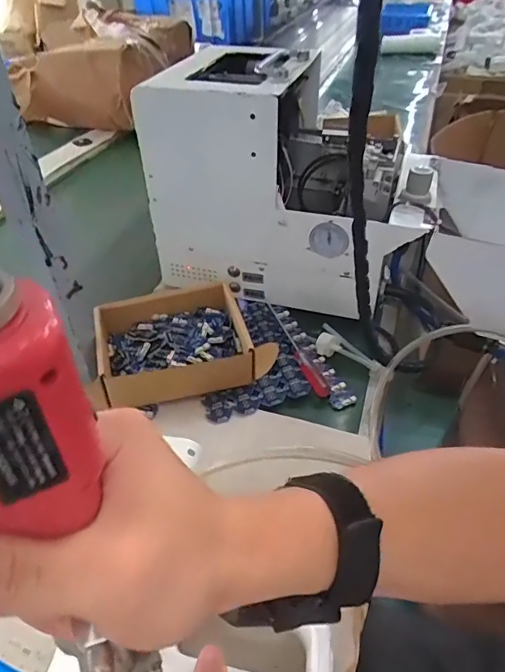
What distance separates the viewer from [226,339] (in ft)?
1.849

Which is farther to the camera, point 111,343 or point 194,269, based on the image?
point 194,269

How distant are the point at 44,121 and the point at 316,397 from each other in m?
1.090

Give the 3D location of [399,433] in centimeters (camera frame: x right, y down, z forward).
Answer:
(37.1, 24.8, 120.7)

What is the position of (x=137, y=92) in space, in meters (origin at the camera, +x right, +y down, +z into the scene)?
(-0.123, -0.261, 0.510)

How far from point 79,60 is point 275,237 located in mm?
808

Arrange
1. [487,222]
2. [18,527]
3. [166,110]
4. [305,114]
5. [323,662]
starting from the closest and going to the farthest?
[18,527] → [323,662] → [166,110] → [305,114] → [487,222]

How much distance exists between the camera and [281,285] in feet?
2.031

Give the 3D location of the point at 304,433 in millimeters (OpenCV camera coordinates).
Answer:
(53, 101, 492)

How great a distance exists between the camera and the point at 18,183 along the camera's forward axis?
39.4 cm

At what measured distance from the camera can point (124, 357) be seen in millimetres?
551

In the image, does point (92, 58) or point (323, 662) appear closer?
point (323, 662)

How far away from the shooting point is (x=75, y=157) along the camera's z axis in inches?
44.10

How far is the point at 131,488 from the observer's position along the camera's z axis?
16.0 centimetres

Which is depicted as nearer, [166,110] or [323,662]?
[323,662]

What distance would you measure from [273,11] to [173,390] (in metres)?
1.788

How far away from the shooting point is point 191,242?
61.8 centimetres

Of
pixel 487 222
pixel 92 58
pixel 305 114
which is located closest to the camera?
pixel 305 114

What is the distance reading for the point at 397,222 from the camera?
533 mm

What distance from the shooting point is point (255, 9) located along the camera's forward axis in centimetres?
165.8

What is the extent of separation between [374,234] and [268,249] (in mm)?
129

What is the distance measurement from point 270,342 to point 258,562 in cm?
40.6

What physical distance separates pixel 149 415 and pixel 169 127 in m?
0.313
